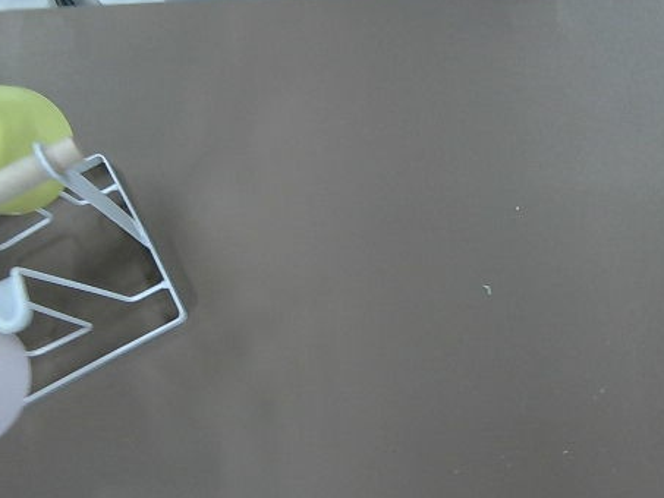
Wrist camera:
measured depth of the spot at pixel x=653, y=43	520 mm
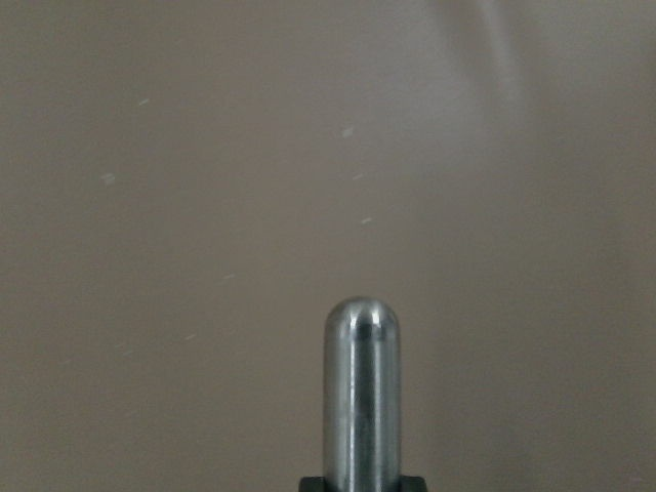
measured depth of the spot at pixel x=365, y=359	129 mm
